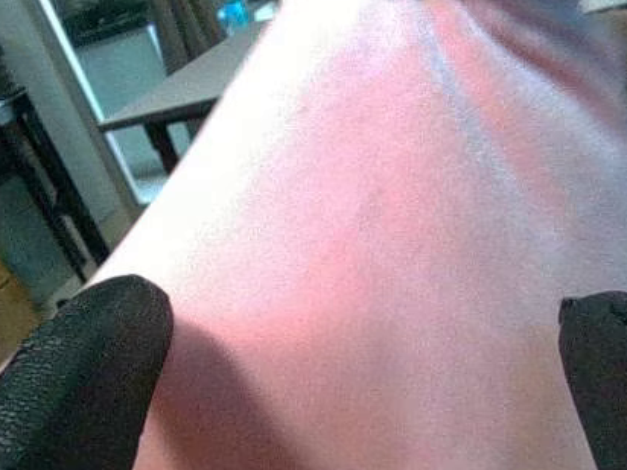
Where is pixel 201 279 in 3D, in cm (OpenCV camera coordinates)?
(-2.1, 0.8, 11.5)

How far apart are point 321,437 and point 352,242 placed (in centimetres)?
3.8

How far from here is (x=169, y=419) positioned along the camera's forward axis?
0.328 feet

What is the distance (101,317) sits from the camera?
79mm

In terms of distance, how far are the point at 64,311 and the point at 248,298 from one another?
1.51 inches

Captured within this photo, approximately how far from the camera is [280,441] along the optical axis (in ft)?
0.337

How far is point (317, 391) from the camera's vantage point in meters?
0.107

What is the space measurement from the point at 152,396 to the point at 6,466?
43 millimetres

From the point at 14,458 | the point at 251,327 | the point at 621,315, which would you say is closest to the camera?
the point at 14,458

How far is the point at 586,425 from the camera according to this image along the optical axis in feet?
0.311

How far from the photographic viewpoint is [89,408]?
7.0 cm

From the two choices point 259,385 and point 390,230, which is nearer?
point 259,385

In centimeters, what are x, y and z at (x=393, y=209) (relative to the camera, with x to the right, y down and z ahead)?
(1.6, -0.5, 12.9)

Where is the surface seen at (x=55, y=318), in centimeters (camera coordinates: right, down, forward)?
(-3.3, 1.1, 7.9)

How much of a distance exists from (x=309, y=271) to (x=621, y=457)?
6.0 centimetres

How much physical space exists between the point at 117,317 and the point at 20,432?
22 millimetres

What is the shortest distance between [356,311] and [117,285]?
4.6 cm

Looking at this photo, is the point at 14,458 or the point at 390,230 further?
the point at 390,230

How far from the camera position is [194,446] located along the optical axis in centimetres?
10.0

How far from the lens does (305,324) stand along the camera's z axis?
0.112 meters

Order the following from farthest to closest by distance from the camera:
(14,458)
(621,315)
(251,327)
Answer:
(251,327), (621,315), (14,458)

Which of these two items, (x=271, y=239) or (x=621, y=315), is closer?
(x=621, y=315)

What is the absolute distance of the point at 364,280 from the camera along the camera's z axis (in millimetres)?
119
